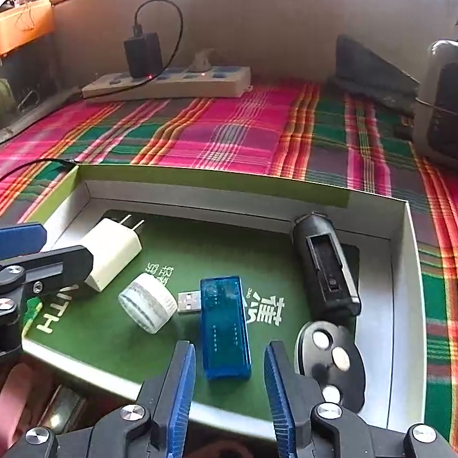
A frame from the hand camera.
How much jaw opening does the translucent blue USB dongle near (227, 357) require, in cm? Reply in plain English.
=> In reality, the translucent blue USB dongle near (227, 357) is 2.1 centimetres wide.
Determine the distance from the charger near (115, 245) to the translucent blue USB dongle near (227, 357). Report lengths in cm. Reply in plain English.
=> The translucent blue USB dongle near (227, 357) lies at a distance from the charger near (115, 245) of about 9.6 centimetres.
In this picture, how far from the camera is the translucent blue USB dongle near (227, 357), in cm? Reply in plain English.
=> Measured from the camera, the translucent blue USB dongle near (227, 357) is 14.1 centimetres away.
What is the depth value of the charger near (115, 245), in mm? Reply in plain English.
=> From where the picture was taken, the charger near (115, 245) is about 183 millimetres away.
